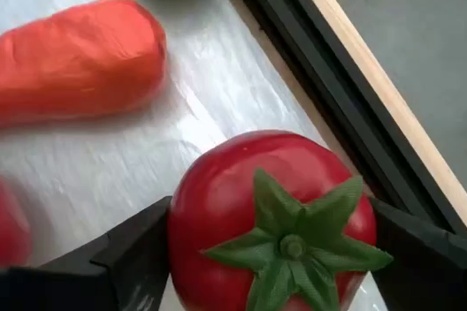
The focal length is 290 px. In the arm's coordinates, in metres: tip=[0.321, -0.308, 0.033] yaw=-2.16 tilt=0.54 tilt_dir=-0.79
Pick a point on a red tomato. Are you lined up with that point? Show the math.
Red tomato: at (271, 222)
Going straight down, the gripper lands at: (262, 208)
Error right in the image ≈ -0.006 m (measured parallel to the ground, though from here the point appears right of the landing spot)
Error up in the image ≈ -0.004 m
Image right, in the arm's axes = (cos(yaw), sin(yaw)) = (cos(-2.16), sin(-2.16)) = (-0.556, -0.831)
Image up, in the arm's axes = (-sin(yaw), cos(yaw)) = (0.831, -0.556)
Move = error right × image right + error up × image up = -0.006 × (-0.556, -0.831) + (-0.004) × (0.831, -0.556) = (0.000, 0.007) m
Goal = tip + move = (0.321, -0.308) + (0.000, 0.007) = (0.321, -0.301) m
Length of the move = √(0.000² + 0.007²) = 0.007 m
Lined up (within 0.02 m)? 0.007 < 0.02, so yes
